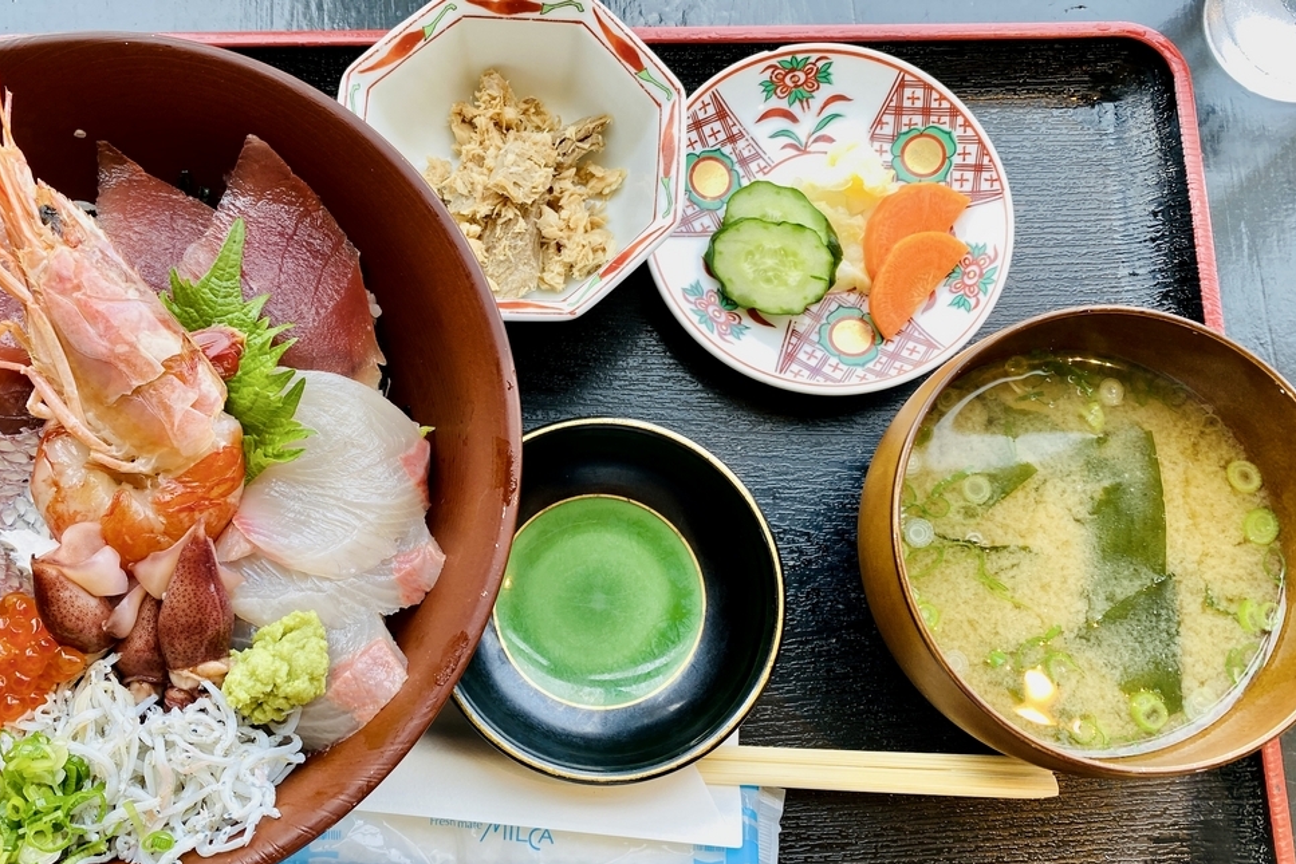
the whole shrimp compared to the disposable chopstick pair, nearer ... the whole shrimp
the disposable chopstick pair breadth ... 1.0 centimeters
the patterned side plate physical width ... 10.2 centimeters
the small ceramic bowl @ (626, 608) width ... 9.7 centimeters
